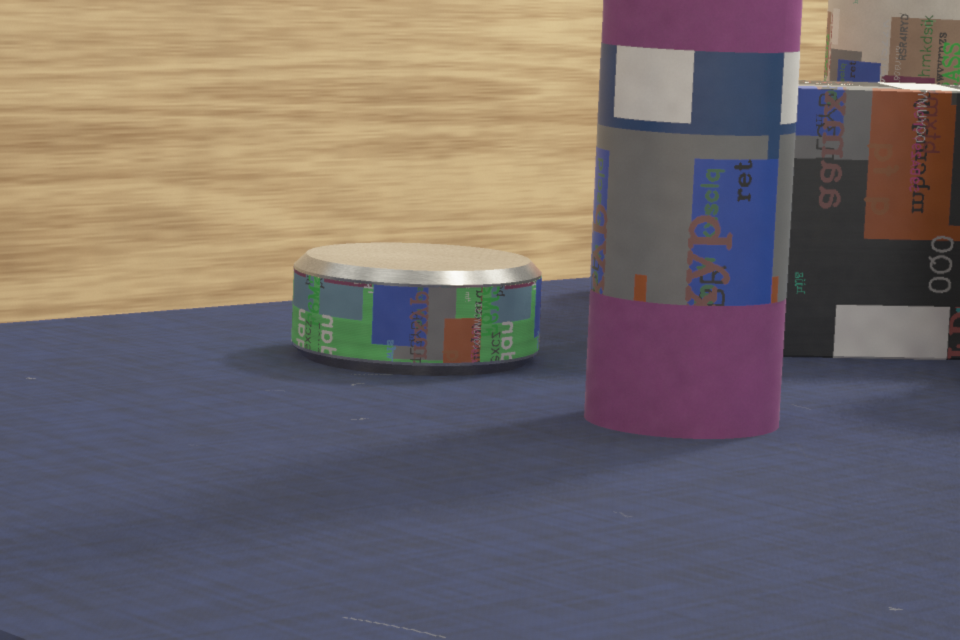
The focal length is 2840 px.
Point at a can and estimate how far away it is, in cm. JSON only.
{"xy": [416, 308], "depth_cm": 93.4}
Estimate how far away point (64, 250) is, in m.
1.43
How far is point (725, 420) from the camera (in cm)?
84.8
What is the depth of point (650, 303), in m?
0.84
